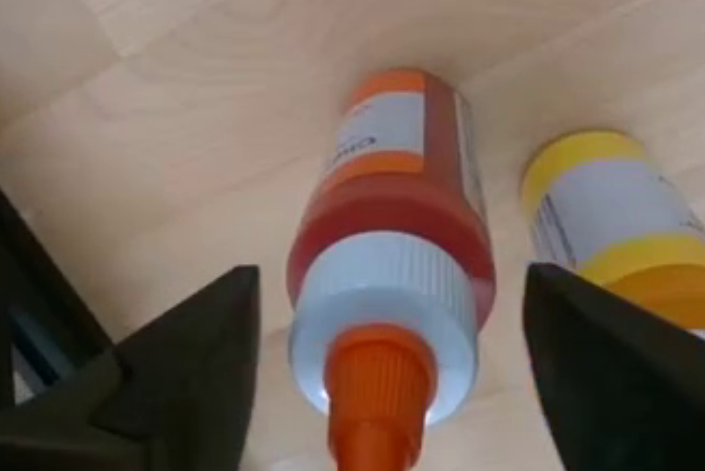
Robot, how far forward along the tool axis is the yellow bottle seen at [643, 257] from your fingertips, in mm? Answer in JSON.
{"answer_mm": 14}
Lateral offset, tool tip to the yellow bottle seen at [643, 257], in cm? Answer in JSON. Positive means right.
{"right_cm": 4.9}
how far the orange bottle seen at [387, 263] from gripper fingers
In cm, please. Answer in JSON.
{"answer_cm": 1.4}
